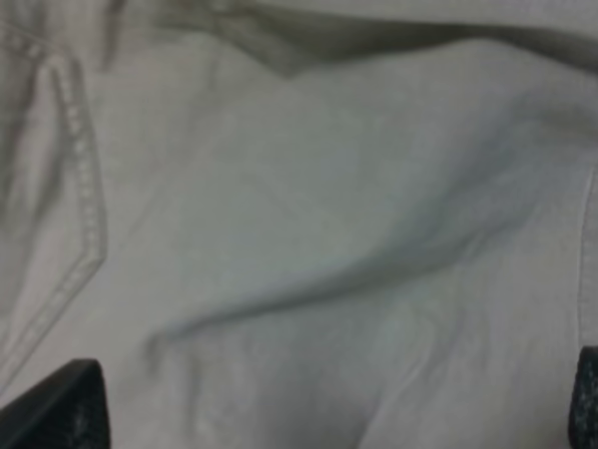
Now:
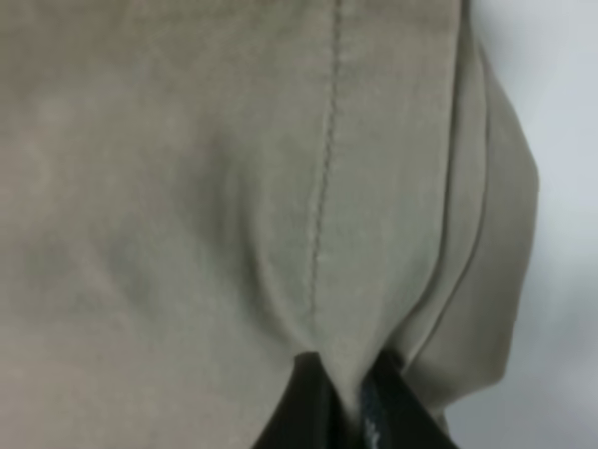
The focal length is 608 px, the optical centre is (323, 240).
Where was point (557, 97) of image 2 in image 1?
out of view
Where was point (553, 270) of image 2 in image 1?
out of view
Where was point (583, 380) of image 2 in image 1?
out of view
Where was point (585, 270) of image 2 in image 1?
out of view
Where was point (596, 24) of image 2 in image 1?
out of view
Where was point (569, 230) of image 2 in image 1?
out of view
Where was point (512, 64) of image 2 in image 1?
out of view
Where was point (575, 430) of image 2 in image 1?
out of view
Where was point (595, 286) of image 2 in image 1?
out of view
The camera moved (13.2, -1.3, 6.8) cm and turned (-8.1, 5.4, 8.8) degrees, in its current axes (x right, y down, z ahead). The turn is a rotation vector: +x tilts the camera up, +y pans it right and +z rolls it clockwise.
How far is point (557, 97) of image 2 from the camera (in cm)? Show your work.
Same point in image 1: out of view, so can't triangulate
Depth: about 21.4 cm
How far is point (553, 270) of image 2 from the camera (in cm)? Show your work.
Same point in image 1: out of view, so can't triangulate
Depth: about 23.1 cm
